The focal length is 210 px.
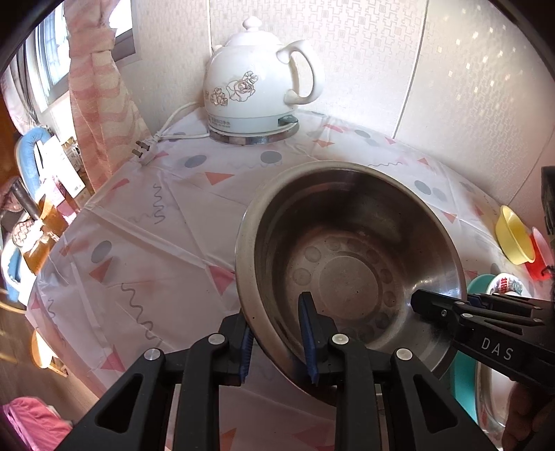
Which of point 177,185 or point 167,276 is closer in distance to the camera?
point 167,276

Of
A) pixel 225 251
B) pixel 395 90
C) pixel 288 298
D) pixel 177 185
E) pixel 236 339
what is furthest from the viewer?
pixel 395 90

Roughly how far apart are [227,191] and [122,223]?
5.11 inches

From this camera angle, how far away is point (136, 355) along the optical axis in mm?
125

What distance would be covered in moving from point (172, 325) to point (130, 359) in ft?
0.17

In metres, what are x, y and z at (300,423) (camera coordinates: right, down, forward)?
(0.017, 0.125, 0.107)

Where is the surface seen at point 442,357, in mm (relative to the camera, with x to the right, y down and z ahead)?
(116, 80, 98)

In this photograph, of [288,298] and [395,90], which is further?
[395,90]

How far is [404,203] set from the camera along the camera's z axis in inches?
6.27

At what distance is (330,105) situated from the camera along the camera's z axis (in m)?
0.34

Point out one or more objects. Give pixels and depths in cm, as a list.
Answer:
- steel bowl [350,264]: 17.3 cm
- kettle [257,83]: 21.4 cm
- tablecloth [156,215]: 20.5 cm

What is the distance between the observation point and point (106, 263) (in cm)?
16.9

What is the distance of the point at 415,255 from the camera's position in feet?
0.53

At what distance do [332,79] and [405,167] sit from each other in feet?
0.68

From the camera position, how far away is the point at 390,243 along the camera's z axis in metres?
0.17

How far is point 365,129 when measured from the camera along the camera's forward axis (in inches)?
13.54

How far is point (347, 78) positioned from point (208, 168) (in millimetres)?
297

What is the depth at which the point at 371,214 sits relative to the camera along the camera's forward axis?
17.4 cm
